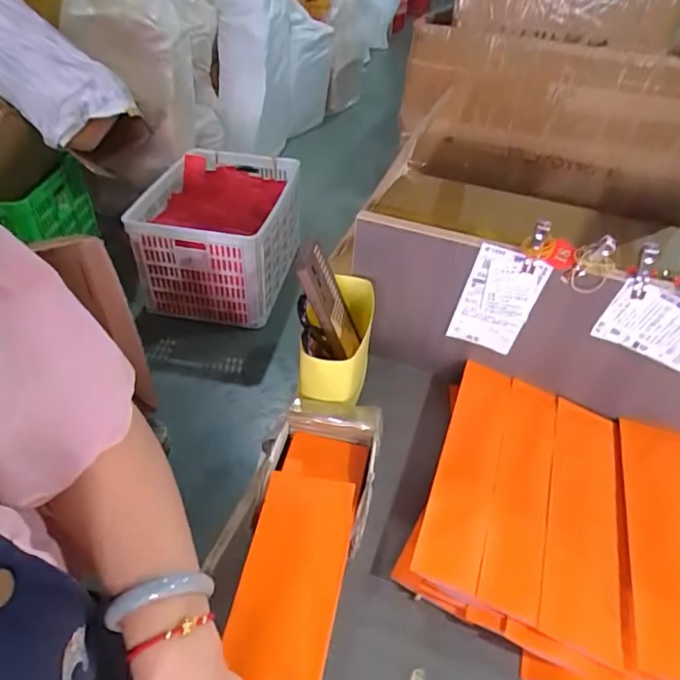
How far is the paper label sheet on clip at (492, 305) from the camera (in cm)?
56.9
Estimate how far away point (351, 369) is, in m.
0.549
